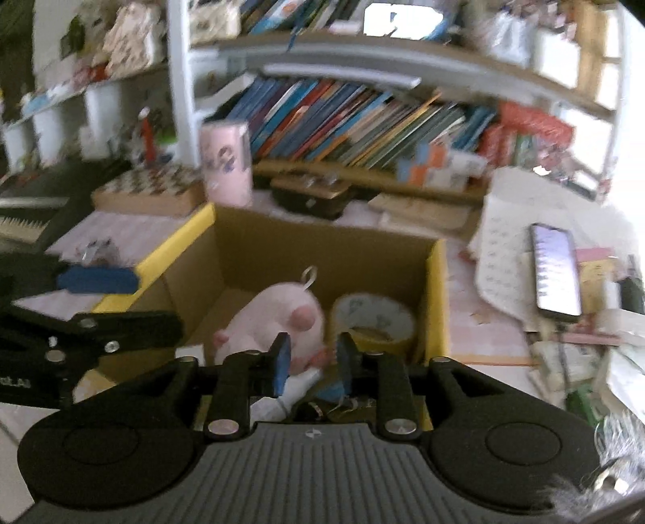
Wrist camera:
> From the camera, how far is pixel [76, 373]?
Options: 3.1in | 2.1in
3.1in
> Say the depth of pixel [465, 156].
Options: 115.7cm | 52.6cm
52.6cm
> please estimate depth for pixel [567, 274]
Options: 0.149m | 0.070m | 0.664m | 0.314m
0.314m
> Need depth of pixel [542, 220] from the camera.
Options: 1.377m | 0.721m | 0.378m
0.378m
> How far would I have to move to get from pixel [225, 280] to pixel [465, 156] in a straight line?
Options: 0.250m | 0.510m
0.510m
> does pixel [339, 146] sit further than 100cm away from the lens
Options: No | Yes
No
